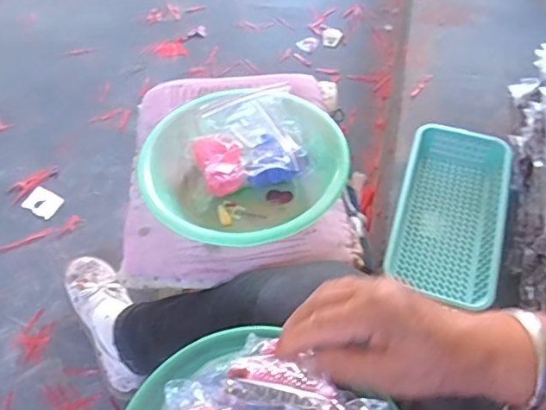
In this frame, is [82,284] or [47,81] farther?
[47,81]

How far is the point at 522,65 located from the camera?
88.2 cm

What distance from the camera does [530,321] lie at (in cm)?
33.0

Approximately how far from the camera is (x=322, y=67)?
1187mm

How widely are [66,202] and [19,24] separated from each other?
57.3 cm

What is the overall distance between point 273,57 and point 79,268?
66.0cm

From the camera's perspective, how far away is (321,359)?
1.094 feet

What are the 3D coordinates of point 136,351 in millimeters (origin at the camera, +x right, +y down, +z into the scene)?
(-188, 202, 704)

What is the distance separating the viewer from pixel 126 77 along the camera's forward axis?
3.802 ft

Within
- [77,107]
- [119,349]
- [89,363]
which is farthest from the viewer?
[77,107]

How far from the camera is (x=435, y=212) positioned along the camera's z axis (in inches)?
29.28

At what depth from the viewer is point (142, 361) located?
706mm

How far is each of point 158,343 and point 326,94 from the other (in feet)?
1.382

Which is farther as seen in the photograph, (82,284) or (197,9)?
(197,9)

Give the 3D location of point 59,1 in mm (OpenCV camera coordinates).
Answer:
(-557, -530, 1322)

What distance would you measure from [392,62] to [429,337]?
1003 millimetres

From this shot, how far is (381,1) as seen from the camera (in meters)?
1.300

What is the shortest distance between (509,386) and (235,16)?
1151 millimetres

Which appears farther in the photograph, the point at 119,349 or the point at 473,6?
the point at 473,6

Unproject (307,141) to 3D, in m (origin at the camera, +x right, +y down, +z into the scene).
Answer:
(0.043, -0.079, 0.659)

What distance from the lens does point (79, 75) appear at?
3.806 ft

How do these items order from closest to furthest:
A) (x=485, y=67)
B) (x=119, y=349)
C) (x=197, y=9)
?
1. (x=119, y=349)
2. (x=485, y=67)
3. (x=197, y=9)

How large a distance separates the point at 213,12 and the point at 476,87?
0.700m
